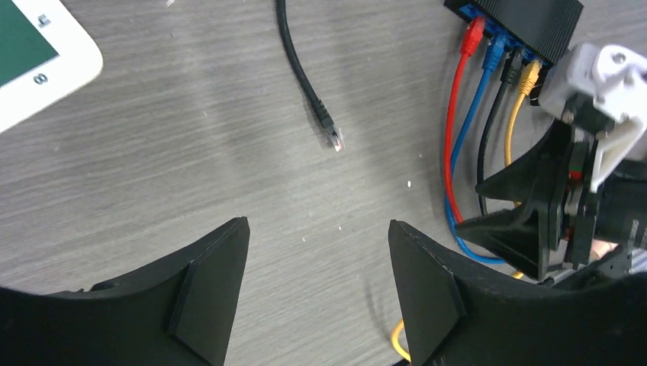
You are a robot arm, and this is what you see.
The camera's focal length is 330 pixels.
[request] For the spot at pixel (x=262, y=327) and the spot at pixel (x=164, y=49), whose distance to the camera is larger?
[reply] The spot at pixel (x=262, y=327)
[request] Given the spot at pixel (x=609, y=187) and the black switch @ (x=526, y=19), return the one closer to the camera.
[reply] The spot at pixel (x=609, y=187)
[request] Please tell me the depth of the free plug @ (x=333, y=138) as seen from the camera.
[reply] Approximately 272 millimetres
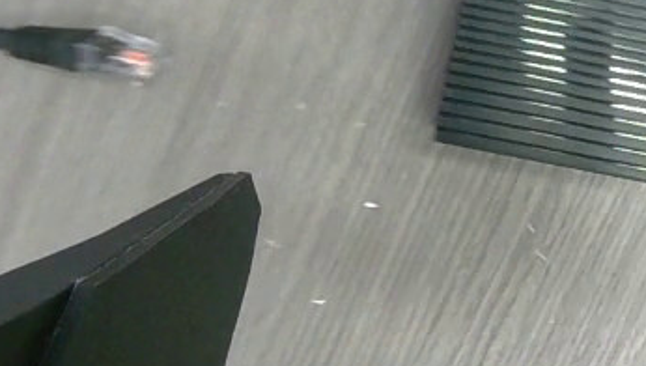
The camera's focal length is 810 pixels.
[request] For the spot at pixel (x=361, y=202) and the spot at pixel (x=4, y=327), whose distance to the camera is larger?
[reply] The spot at pixel (x=361, y=202)
[request] Given the spot at pixel (x=243, y=327) and the spot at pixel (x=60, y=269), return the one closer to the camera.
[reply] The spot at pixel (x=60, y=269)
[request] Please tell me the depth of the spot at pixel (x=252, y=303) as seen from the camera.
[reply] Approximately 265 millimetres
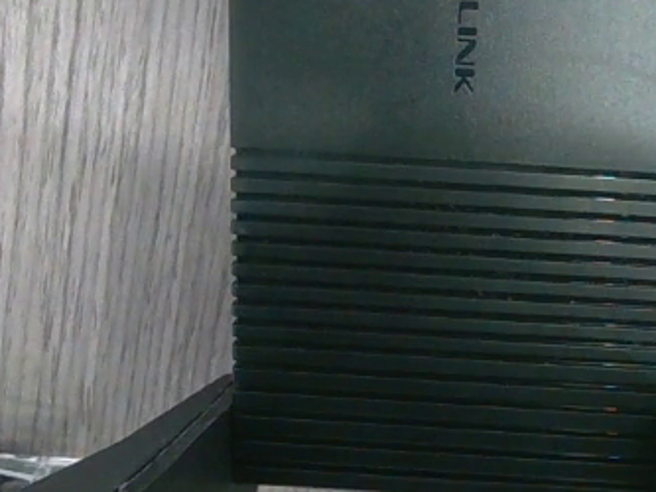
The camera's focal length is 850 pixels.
[request] For the black TP-LINK switch @ (x=473, y=150) and the spot at pixel (x=144, y=22), whose distance to the camera is larger?
[reply] The spot at pixel (x=144, y=22)
[request] Please tell me the depth of the spot at pixel (x=268, y=370) as seen from the camera.
[reply] Approximately 125 millimetres
